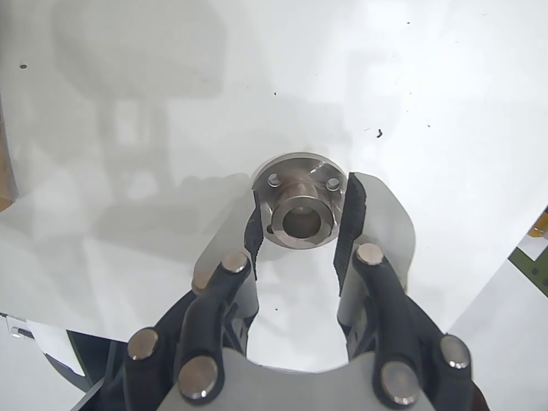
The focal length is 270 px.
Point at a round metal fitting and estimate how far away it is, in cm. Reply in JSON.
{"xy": [301, 188], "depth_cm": 12.6}
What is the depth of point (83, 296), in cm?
17.8
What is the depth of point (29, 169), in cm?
13.5
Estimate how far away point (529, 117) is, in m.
0.129
